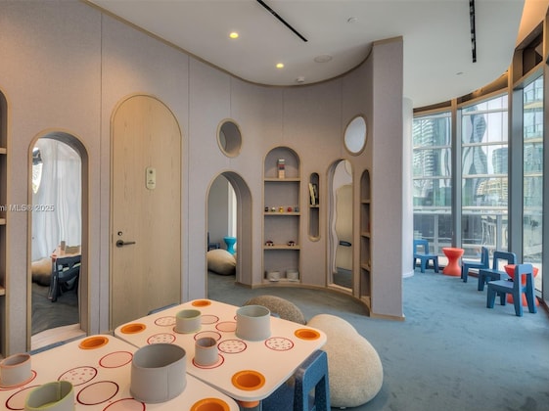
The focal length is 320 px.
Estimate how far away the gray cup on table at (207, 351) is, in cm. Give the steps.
Opposite edges: (206, 336), (206, 367)
Physical span ≈ 12.2 cm
Span in pixels = 367 - 336 = 31 px
Depth = focal length × physical span / span in pixels = 320 × 12.2 / 31 = 125.9 cm
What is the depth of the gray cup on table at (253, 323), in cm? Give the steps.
Opposite edges: (253, 305), (253, 341)
Physical span ≈ 17.3 cm
Span in pixels = 341 - 305 = 36 px
Depth = focal length × physical span / span in pixels = 320 × 17.3 / 36 = 153.8 cm
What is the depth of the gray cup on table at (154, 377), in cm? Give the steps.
Opposite edges: (157, 343), (157, 403)
Physical span ≈ 19.7 cm
Span in pixels = 403 - 343 = 60 px
Depth = focal length × physical span / span in pixels = 320 × 19.7 / 60 = 105.1 cm
